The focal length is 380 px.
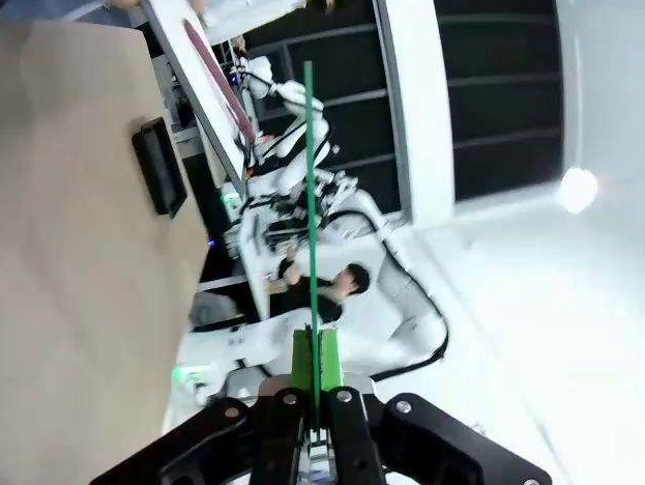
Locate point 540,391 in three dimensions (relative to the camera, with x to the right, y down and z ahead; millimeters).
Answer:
(1898, 1278, 2693)

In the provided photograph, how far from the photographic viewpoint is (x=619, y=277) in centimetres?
352.2

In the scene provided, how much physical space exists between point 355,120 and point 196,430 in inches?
205.28

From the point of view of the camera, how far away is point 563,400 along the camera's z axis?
8.306 ft

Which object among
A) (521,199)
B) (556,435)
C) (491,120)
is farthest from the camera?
(521,199)

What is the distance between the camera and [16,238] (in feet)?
0.924

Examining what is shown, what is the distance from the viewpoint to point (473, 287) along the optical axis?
13.340 ft

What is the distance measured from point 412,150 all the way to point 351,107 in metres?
1.020

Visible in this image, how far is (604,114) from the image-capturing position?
410.5 centimetres

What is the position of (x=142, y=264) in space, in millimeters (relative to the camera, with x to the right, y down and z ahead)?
(-296, 36, 569)

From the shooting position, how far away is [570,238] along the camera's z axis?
4.384 metres

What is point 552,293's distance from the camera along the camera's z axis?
3643 millimetres

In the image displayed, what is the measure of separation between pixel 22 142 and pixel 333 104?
16.048ft

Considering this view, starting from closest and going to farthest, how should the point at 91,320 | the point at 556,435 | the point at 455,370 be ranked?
the point at 91,320 → the point at 556,435 → the point at 455,370

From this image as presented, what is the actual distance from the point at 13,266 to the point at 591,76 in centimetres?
617.0

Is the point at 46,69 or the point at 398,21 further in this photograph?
the point at 398,21

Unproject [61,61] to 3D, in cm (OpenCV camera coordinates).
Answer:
(-36.0, -25.2, 38.7)

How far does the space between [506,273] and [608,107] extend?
292.4 cm

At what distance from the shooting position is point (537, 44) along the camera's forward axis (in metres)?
4.480

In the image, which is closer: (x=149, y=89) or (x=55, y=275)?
(x=55, y=275)

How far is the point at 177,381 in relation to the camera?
0.860 meters

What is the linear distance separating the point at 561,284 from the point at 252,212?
354.2 centimetres
